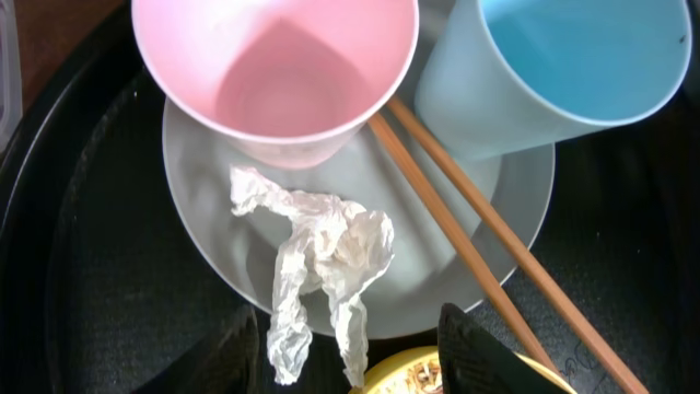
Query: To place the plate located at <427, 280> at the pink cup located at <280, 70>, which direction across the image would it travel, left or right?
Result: Left
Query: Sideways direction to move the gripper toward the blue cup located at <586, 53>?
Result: Right
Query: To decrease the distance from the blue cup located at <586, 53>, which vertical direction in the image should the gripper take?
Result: Up
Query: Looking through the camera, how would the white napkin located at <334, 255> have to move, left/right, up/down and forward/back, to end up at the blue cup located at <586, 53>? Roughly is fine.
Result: Right: 11 cm, up: 8 cm, forward: 1 cm
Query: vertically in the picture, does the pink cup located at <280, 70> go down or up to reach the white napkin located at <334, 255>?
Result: Down
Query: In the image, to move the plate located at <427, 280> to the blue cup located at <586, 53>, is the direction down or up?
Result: Up
